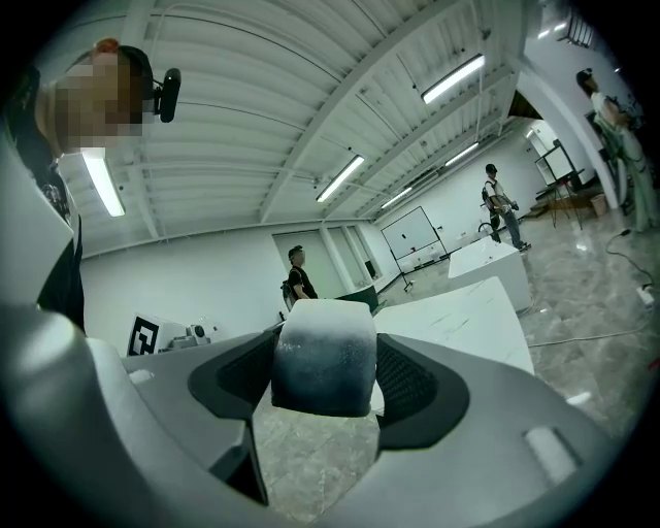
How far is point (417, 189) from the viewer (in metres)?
4.566

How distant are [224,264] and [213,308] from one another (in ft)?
2.685

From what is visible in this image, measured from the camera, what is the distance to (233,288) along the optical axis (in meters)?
2.492

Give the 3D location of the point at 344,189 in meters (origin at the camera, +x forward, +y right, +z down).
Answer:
(3.669, 0.422, -1.744)

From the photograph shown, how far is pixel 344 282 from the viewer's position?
424.5cm

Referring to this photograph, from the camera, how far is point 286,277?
322.6cm

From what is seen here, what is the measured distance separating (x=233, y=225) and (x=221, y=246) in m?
0.478

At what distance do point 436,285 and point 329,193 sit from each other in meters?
3.045

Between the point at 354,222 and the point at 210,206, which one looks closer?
the point at 210,206

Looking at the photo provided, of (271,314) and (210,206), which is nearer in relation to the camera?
(210,206)

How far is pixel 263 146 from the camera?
5.505 ft

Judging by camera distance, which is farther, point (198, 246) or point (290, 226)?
point (290, 226)

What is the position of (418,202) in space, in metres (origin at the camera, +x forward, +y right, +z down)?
(4.836, 3.165, -1.985)

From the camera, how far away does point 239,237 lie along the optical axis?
292.3 cm

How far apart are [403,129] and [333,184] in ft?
5.713

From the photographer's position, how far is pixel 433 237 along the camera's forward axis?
3216mm

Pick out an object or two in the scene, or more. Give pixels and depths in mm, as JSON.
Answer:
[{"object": "table", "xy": [464, 315], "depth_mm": 456}]

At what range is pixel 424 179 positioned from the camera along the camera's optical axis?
4244 millimetres
